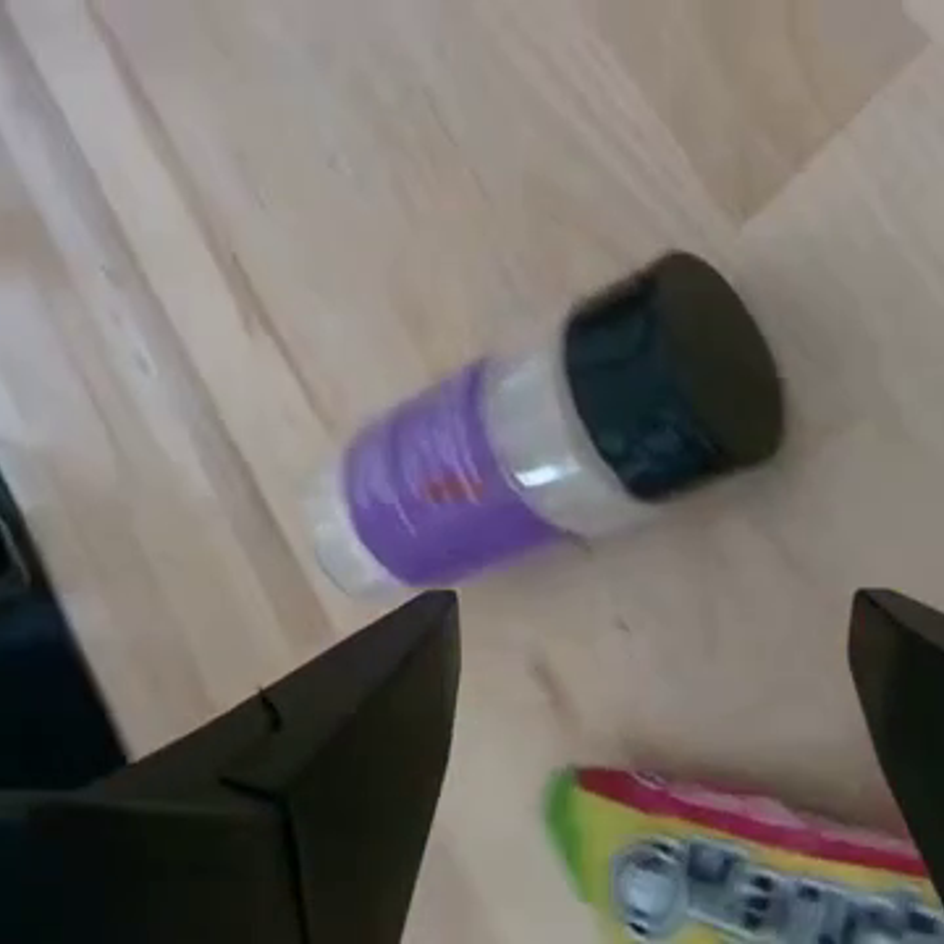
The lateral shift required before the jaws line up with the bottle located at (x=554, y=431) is 0.5 inches to the left.
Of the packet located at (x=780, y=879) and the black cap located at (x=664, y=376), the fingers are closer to the black cap.
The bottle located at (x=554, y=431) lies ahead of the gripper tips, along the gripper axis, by 2.2 inches.
